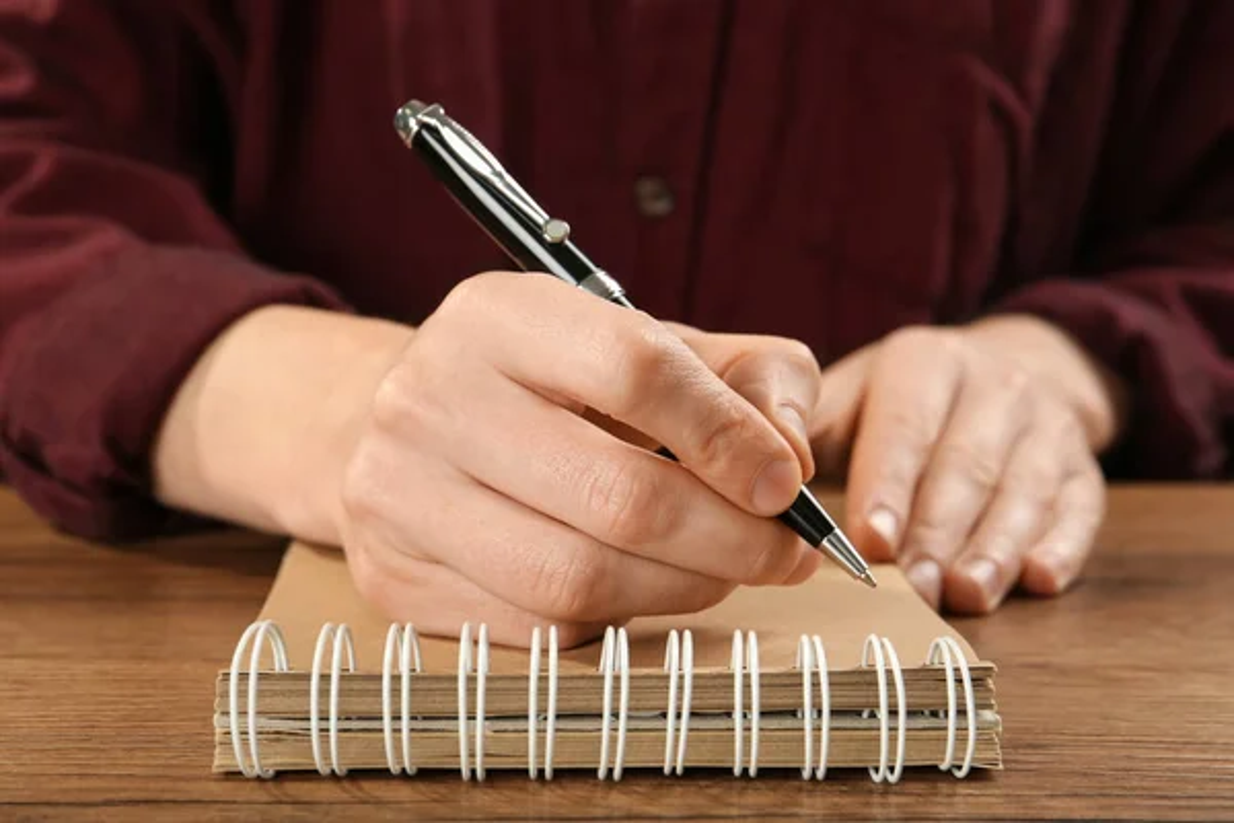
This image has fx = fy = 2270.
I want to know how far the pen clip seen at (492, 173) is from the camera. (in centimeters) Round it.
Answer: 48 centimeters
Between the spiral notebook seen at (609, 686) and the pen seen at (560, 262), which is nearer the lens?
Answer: The spiral notebook
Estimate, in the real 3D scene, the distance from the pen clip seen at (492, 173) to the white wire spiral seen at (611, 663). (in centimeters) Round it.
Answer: 12 centimeters
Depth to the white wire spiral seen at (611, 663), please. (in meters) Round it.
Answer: 0.42 meters
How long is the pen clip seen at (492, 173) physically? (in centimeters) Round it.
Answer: 4 centimeters
